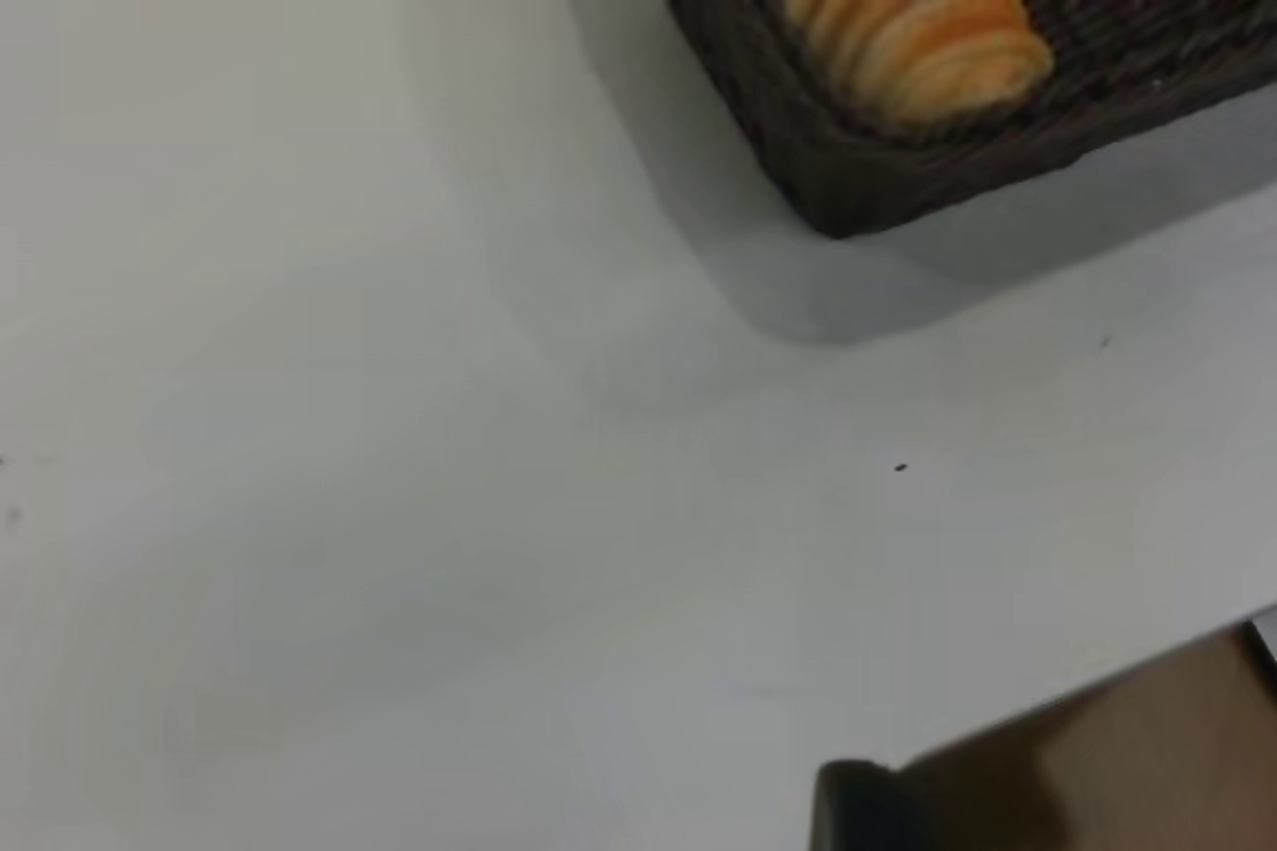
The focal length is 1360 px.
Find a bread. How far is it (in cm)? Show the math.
Location: (922, 45)
Endpoints: (809, 69), (1051, 69)
Apparent size = 1051 − 809 = 242 px
Physical size ≈ 7.1 cm
Distance from the camera = focal length × physical size / apparent size = 1360 × 7.1 / 242 = 39.9 cm
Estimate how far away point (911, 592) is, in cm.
43.6
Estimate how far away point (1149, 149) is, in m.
0.495
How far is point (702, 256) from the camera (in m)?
0.479
